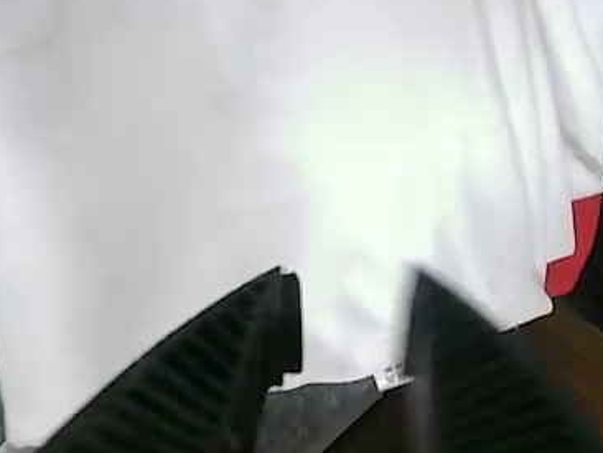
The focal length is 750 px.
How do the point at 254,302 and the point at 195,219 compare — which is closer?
the point at 254,302

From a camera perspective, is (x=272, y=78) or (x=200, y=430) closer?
(x=200, y=430)

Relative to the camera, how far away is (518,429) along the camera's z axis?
0.309ft

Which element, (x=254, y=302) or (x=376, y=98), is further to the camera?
(x=376, y=98)

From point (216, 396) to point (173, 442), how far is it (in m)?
0.010

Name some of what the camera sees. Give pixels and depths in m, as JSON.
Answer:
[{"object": "white shirt", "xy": [249, 122], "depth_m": 0.201}]

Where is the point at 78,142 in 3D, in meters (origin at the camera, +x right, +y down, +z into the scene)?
(-0.056, -0.021, 0.194)

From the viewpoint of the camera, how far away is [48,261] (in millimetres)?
191

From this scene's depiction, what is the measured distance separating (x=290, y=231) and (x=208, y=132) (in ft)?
0.114

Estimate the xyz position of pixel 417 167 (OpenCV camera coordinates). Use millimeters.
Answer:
(31, -16, 195)

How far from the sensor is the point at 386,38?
19.3 cm

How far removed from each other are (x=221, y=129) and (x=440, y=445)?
128mm

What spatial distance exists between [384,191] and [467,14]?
0.168ft

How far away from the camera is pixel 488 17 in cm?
19.3

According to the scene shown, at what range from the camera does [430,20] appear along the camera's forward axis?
19.2 cm

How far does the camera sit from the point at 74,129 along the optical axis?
0.635 ft

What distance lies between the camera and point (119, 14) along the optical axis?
0.196 meters

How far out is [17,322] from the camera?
189 mm
